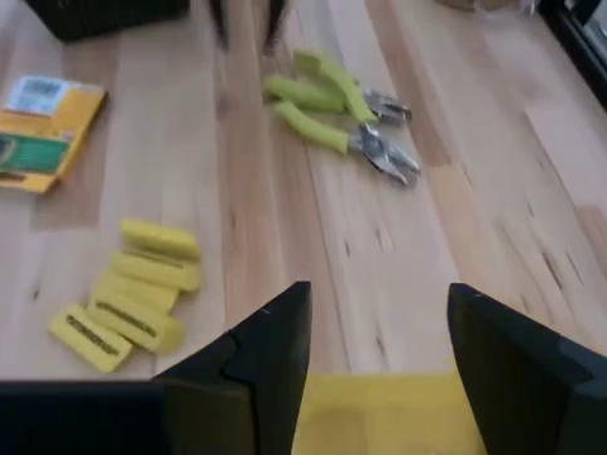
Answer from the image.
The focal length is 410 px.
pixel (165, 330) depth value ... 26.8 centimetres
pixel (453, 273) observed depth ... 30.9 centimetres
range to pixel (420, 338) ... 28.2 centimetres
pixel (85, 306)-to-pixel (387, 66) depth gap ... 14.3 centimetres
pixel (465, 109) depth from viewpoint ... 40.3 centimetres
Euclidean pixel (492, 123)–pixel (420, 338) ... 23.9 centimetres
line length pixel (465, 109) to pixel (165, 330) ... 34.1 centimetres
